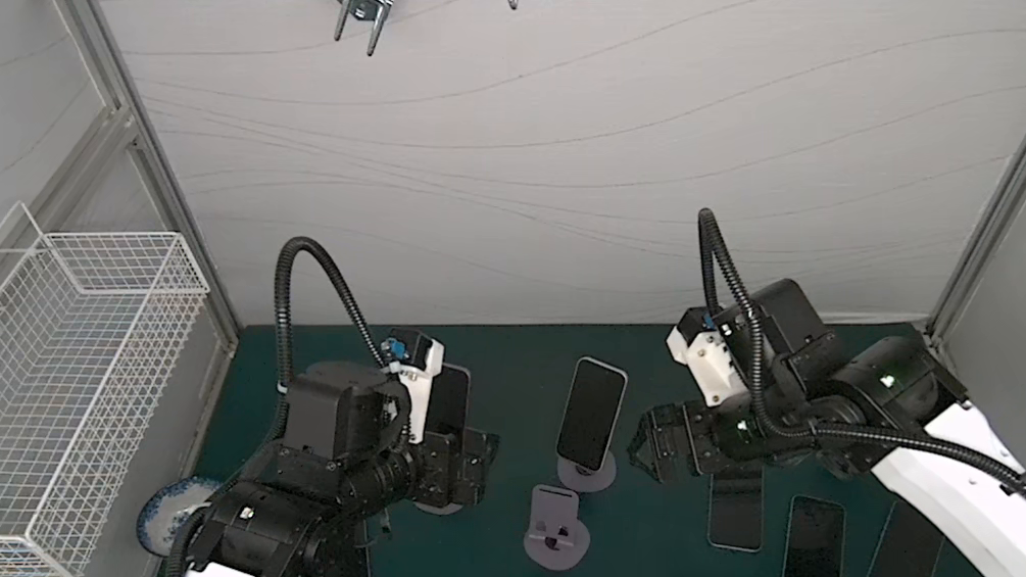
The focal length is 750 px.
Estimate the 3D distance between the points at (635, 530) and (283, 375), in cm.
59.6
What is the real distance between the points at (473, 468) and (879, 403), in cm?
33.0
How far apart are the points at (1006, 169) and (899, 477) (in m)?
0.800
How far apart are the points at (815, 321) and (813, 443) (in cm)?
9.8
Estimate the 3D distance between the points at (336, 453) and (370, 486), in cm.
5.9
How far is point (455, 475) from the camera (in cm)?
64.7
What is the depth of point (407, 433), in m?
0.587
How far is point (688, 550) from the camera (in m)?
0.987
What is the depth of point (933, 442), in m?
0.450
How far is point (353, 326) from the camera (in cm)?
59.8
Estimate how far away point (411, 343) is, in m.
0.621
